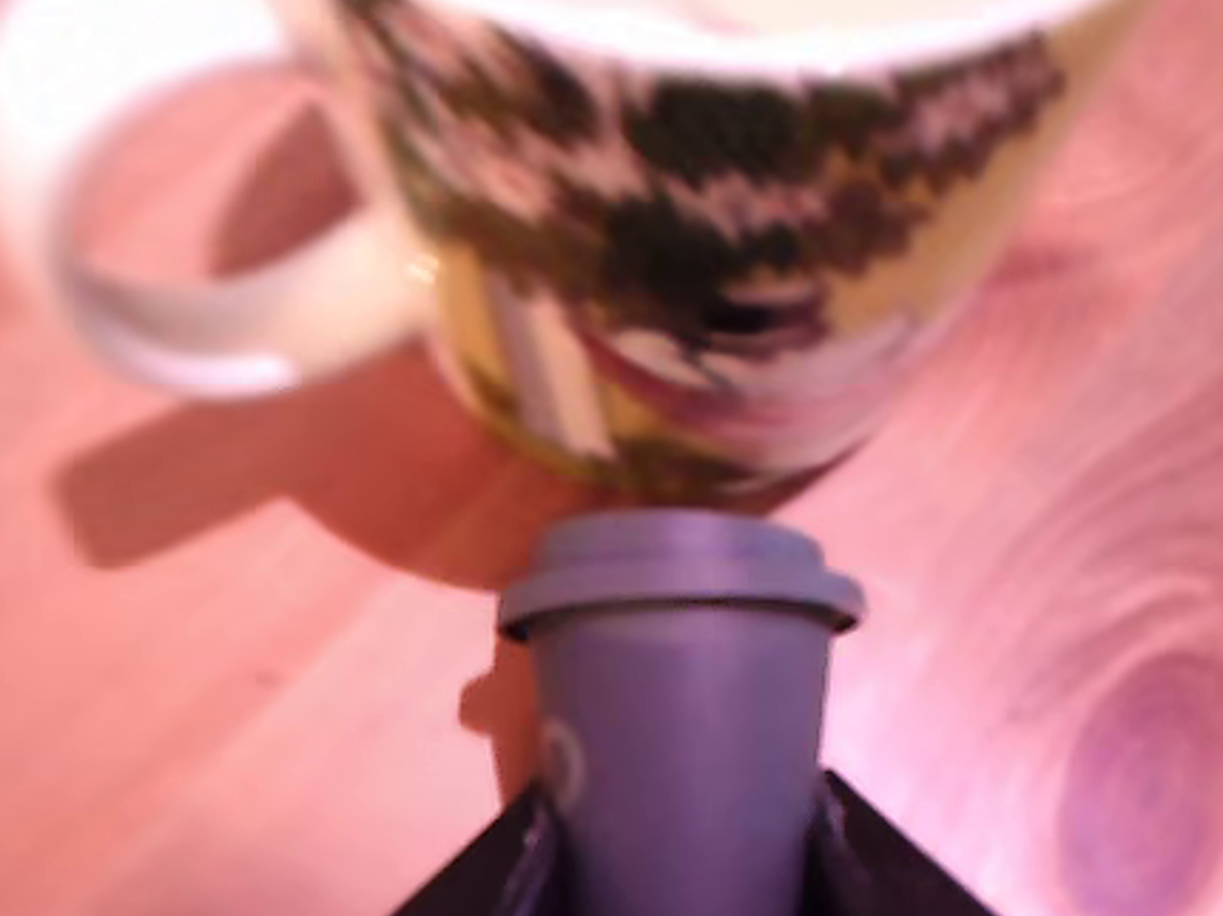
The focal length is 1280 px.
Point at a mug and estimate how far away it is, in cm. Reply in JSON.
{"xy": [681, 248], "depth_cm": 10.1}
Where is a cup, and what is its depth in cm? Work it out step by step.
Location: (681, 627)
Edges: (540, 734), (816, 791)
Span in pixels = sqrt((816 - 540)^2 + (791 - 734)^2) = 282 px
True span ≈ 2.6 cm
Distance from the camera = focal length * true span / span in pixels = 1280 * 2.6 / 282 = 11.8 cm
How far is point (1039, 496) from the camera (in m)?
0.16
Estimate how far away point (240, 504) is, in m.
0.15
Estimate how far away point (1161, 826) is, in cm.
14.4
